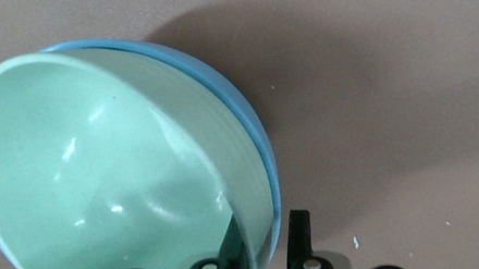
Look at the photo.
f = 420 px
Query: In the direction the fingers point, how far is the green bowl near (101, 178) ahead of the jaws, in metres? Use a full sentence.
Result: Moving straight along its axis, the tool tip reaches the level of the green bowl near (101, 178) after 0.039 m.
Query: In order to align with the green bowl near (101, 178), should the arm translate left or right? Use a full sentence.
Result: Measured against the claw, the green bowl near (101, 178) lies left.
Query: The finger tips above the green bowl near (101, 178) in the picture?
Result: No.
